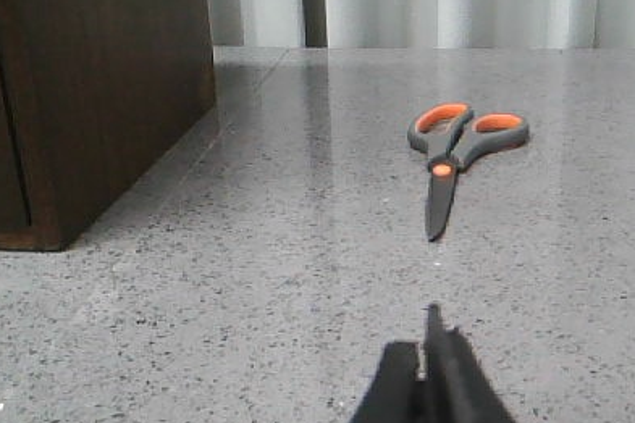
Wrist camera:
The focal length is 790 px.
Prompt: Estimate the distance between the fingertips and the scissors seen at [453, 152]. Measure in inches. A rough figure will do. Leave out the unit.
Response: 15

